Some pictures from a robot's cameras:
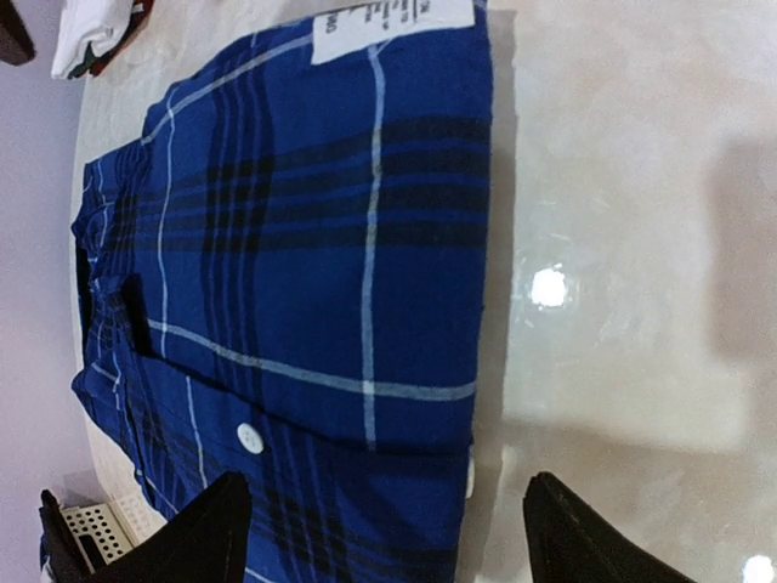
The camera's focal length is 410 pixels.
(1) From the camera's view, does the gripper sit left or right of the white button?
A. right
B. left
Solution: A. right
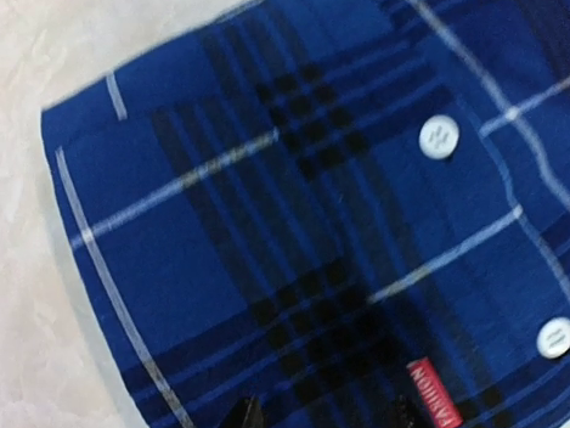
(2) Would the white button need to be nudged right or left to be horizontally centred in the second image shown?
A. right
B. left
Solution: B. left
